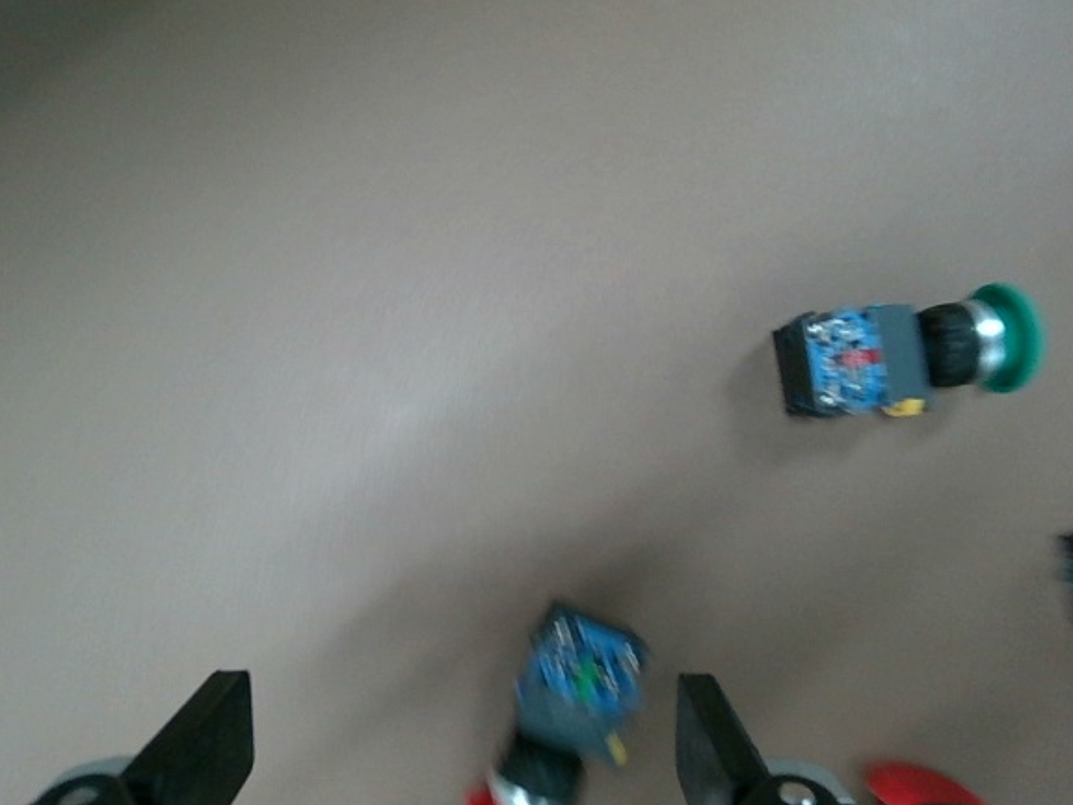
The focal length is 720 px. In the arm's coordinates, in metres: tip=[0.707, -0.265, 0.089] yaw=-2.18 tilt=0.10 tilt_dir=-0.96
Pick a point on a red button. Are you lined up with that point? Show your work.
Red button: pixel (558, 733)
Where the gripper would land: (475, 587)
Error right in the image ≈ 0.027 m
Error up in the image ≈ -0.042 m
Image right, in the arm's axes = (cos(yaw), sin(yaw)) = (cos(-2.18), sin(-2.18)) = (-0.572, -0.820)
Image up, in the arm's axes = (-sin(yaw), cos(yaw)) = (0.820, -0.572)
Move = error right × image right + error up × image up = 0.027 × (-0.572, -0.820) + (-0.042) × (0.820, -0.572) = (-0.050, 0.002) m
New position = tip + move = (0.707, -0.265) + (-0.050, 0.002) = (0.657, -0.263) m
Length of the move = √((-0.050)² + 0.002²) = 0.050 m
Lined up (within 0.02 m)? 0.050 ≥ 0.02, so no
